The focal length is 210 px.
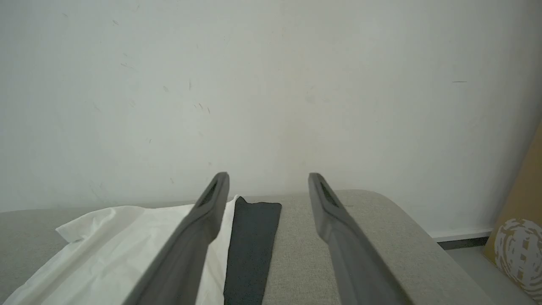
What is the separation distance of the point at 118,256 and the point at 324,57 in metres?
0.569

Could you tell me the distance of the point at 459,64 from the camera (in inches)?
19.71

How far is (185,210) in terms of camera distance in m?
0.447

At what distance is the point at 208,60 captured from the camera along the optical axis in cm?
50.0

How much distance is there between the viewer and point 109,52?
1.611 ft

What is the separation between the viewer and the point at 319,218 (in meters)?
0.088

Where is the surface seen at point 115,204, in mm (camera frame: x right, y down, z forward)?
(-489, 166, 656)

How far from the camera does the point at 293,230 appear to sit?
1.208ft

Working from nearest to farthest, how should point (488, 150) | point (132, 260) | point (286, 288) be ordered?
point (286, 288) → point (132, 260) → point (488, 150)

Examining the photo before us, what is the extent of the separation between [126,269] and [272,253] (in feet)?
0.711

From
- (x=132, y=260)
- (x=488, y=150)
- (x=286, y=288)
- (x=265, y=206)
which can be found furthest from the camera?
(x=488, y=150)

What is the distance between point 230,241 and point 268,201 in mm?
147

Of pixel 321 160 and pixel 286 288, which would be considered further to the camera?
pixel 321 160

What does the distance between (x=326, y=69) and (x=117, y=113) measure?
21.72 inches

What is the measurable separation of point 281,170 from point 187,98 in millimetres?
321

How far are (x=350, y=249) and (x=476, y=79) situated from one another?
0.709 m

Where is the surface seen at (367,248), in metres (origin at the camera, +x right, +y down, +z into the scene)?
(0.032, 0.031, 0.067)

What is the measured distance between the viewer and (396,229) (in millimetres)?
367

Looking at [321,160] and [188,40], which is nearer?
[188,40]

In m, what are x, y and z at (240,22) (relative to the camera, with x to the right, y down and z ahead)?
(-0.065, -0.296, 0.470)

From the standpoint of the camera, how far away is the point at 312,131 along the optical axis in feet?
1.858

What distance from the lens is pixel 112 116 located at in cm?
55.1

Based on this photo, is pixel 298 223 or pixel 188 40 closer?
pixel 298 223
